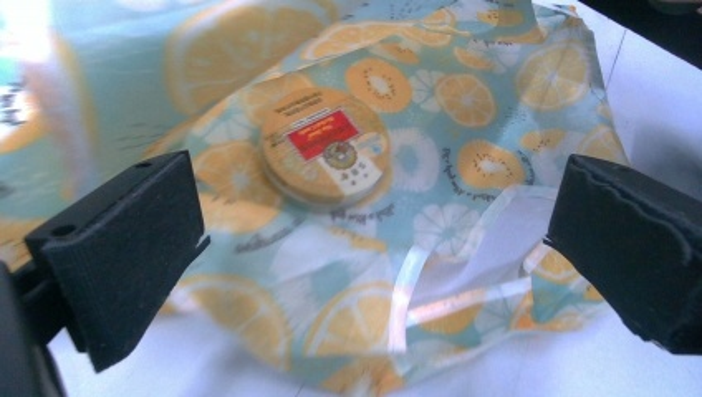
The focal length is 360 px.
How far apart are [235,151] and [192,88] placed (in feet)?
0.190

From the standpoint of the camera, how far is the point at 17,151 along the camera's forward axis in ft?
0.550

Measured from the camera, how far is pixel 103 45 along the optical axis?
0.208 meters

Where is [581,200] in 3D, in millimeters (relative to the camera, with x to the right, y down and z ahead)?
(49, 0, 75)

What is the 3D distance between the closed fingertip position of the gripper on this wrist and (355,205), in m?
0.093

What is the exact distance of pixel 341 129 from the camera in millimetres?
196

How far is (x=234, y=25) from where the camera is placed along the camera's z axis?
9.57 inches

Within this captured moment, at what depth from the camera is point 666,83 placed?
1.095ft

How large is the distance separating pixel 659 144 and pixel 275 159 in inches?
12.59

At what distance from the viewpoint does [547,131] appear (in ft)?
0.817

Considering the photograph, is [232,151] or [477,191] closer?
[232,151]

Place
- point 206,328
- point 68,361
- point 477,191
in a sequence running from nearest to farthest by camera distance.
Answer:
1. point 68,361
2. point 206,328
3. point 477,191

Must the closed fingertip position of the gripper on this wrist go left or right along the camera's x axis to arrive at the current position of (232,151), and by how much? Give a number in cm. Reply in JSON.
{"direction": "left", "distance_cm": 6.7}

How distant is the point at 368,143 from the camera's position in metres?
0.196

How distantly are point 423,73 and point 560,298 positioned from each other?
0.175m

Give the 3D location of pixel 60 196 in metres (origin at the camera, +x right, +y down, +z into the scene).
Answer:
(-0.133, -0.001, 0.163)

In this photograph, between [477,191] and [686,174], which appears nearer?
[477,191]

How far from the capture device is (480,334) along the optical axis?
0.620ft

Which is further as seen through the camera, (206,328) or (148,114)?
(148,114)

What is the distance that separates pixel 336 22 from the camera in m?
0.272

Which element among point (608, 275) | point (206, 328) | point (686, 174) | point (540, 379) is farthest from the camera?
point (686, 174)

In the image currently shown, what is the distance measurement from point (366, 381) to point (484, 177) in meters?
0.142

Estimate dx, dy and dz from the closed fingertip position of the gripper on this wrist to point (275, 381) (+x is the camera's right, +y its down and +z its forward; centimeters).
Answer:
(-3.8, 8.6, 5.1)

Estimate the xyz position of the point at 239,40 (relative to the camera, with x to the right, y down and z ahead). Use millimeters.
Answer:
(-75, -106, 238)

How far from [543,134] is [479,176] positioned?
6.3 cm

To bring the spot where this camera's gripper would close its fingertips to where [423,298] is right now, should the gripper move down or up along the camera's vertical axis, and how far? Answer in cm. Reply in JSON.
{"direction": "down", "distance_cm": 5.6}

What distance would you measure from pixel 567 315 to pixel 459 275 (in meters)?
0.070
